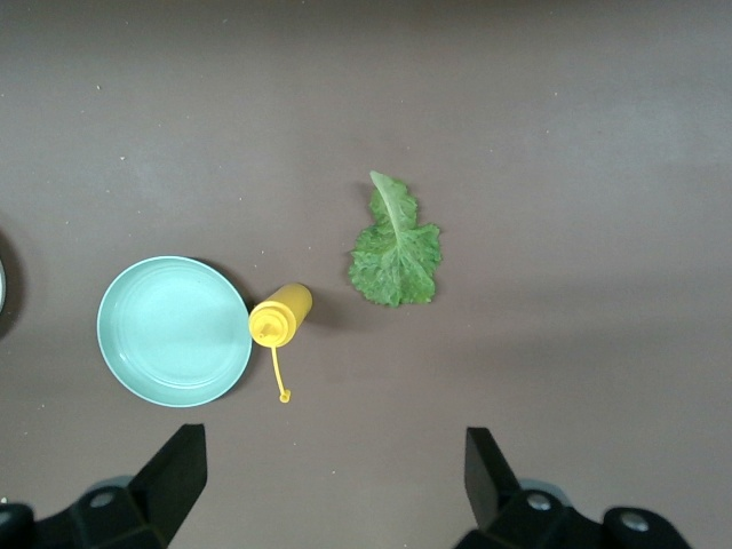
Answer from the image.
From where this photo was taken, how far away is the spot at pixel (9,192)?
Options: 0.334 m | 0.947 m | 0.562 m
0.562 m
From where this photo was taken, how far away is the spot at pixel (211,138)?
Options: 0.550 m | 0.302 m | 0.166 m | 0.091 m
0.550 m
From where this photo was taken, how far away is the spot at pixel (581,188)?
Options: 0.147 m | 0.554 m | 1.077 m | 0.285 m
0.554 m
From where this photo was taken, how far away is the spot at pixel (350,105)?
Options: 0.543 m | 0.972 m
0.543 m
